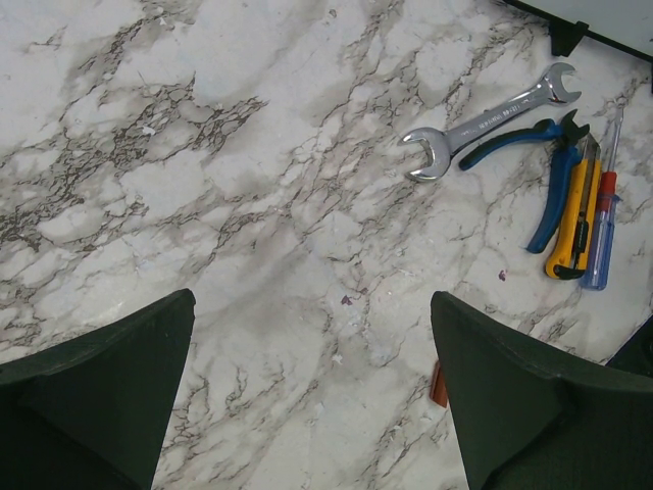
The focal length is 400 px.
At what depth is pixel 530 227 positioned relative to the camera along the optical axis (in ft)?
1.242

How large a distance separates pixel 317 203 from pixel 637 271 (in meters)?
0.349

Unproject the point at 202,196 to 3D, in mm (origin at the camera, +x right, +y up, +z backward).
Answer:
(-95, 40, -296)

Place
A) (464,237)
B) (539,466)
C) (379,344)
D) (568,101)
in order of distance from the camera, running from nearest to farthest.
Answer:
(539,466)
(379,344)
(464,237)
(568,101)

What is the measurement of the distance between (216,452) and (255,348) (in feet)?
0.253

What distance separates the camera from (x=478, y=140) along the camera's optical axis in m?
0.366

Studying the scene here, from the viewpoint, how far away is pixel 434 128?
1.157ft

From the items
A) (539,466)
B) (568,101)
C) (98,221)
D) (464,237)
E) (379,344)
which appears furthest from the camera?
(568,101)

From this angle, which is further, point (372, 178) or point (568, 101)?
point (568, 101)

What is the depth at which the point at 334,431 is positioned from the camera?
1.013 feet

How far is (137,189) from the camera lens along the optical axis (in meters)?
0.284

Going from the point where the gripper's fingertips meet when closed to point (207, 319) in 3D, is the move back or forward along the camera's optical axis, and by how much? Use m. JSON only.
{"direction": "forward", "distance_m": 0.141}

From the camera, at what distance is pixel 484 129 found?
0.366 m

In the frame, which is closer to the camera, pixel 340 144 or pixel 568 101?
pixel 340 144

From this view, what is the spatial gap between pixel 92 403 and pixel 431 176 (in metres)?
0.313

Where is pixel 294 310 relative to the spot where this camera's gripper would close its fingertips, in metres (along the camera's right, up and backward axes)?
(-0.021, -0.028, -0.159)

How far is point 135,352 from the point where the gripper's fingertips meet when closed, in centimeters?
6.4

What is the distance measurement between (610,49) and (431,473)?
0.471 metres

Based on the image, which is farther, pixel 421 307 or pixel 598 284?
pixel 598 284

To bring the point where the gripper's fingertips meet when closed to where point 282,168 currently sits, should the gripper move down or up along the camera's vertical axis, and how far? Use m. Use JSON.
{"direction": "up", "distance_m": 0.083}

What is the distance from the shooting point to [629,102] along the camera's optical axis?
431 mm

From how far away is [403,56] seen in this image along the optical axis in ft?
1.166

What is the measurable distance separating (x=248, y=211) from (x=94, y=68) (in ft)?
0.485

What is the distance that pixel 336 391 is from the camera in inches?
12.29

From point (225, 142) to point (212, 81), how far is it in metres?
0.049

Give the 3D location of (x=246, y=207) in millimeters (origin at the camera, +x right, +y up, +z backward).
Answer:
(-64, 32, -305)

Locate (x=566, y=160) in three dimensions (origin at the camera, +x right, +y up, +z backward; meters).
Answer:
(0.225, 0.085, -0.376)
